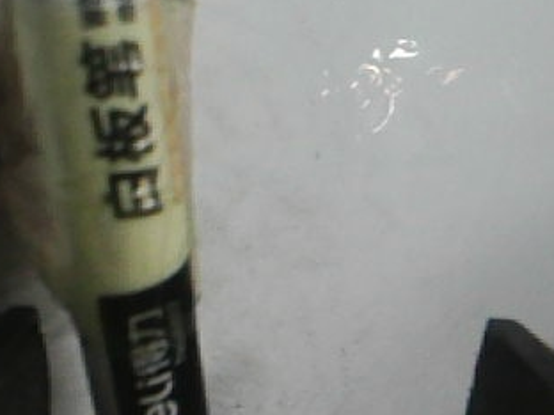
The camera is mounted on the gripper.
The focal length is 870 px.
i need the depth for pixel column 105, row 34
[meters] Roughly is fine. approximately 0.08 m
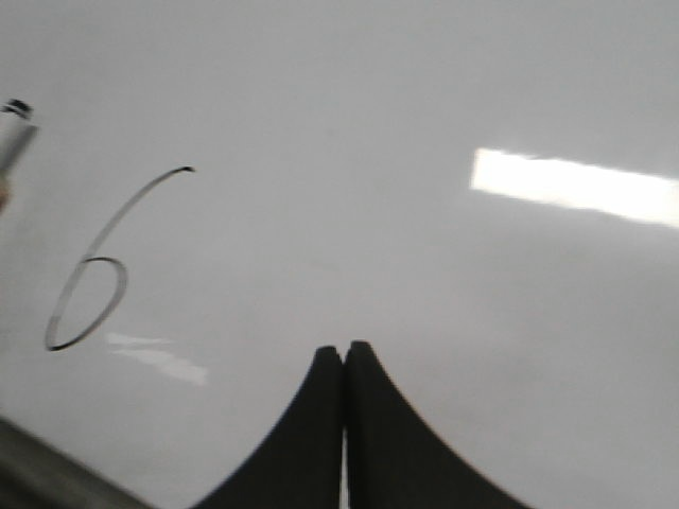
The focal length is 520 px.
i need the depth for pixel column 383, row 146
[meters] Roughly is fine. approximately 0.29 m
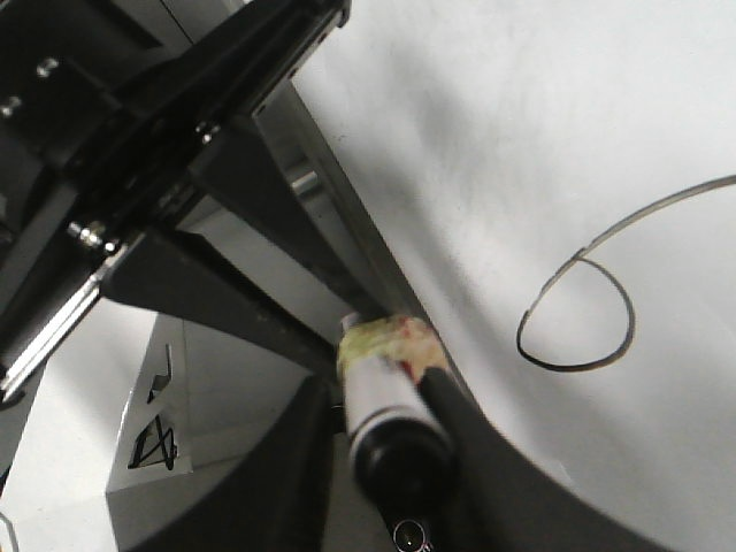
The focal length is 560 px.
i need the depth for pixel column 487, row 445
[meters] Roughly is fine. approximately 0.08 m
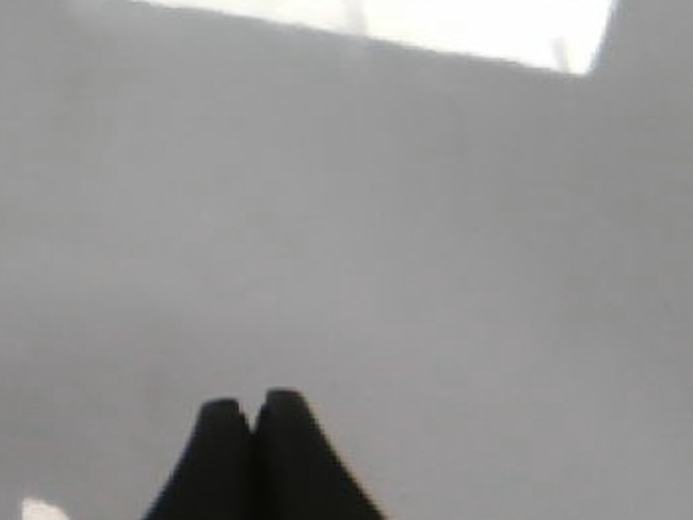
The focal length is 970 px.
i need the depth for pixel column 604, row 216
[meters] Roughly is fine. approximately 0.21 m
